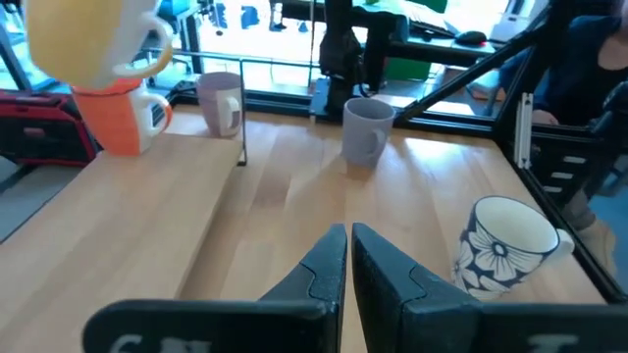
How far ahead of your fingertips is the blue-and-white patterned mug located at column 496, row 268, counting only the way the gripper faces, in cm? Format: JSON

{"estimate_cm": 18.1}

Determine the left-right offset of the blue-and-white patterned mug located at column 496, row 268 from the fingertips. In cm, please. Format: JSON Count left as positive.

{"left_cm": -17.5}

